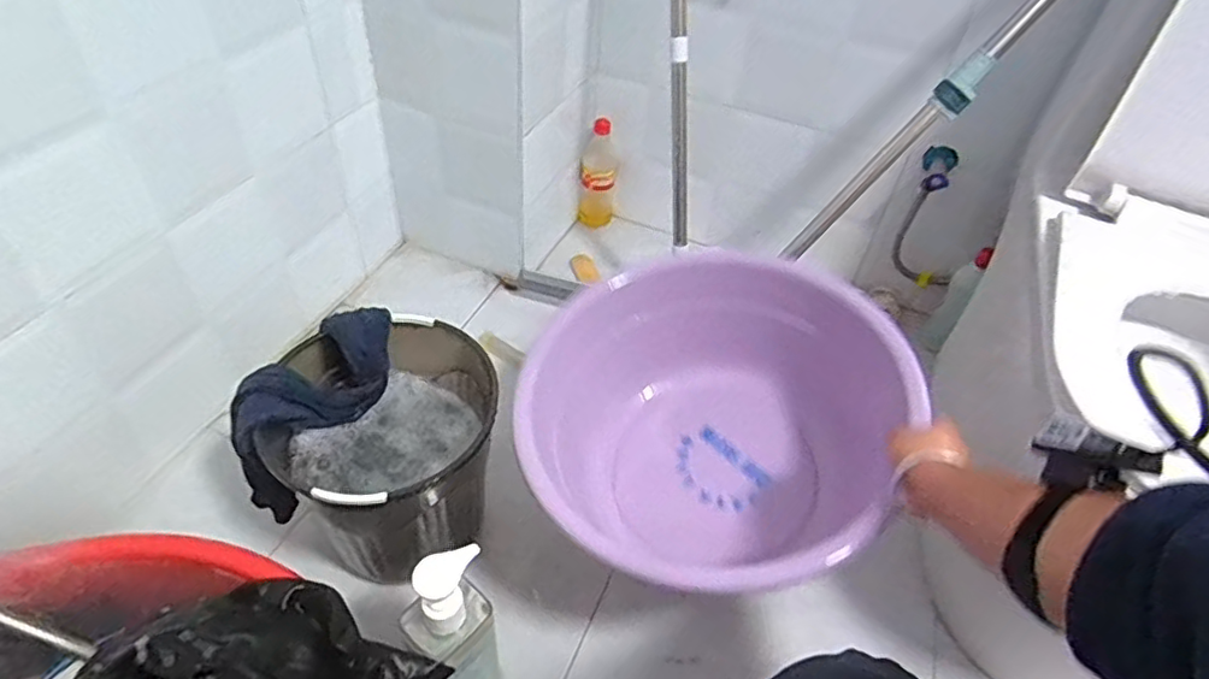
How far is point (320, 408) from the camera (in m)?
0.758
